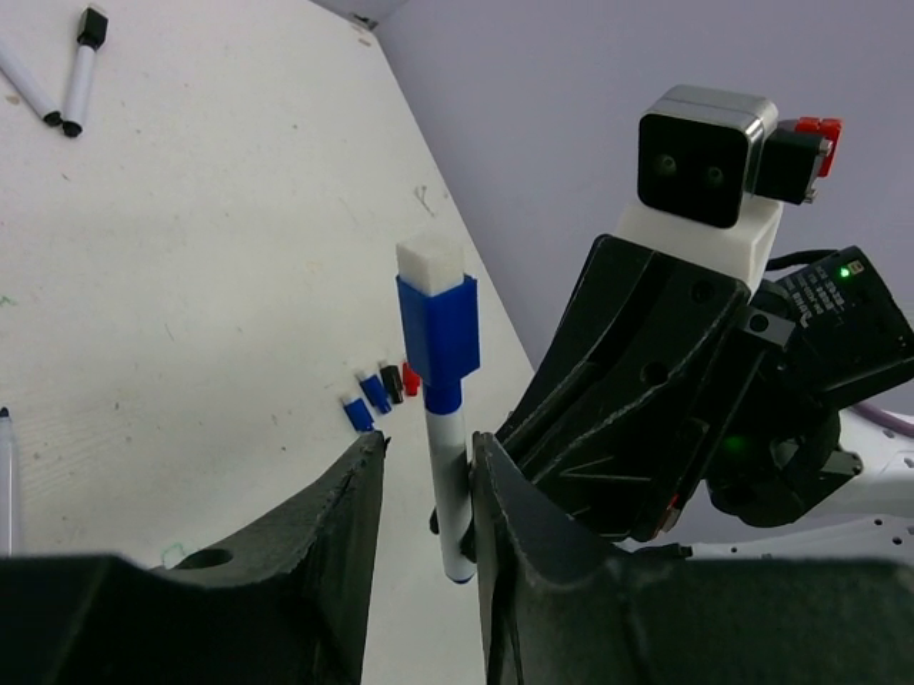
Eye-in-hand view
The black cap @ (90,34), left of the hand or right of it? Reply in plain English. Should be left.
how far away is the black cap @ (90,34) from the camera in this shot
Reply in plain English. 352 millimetres from the camera.
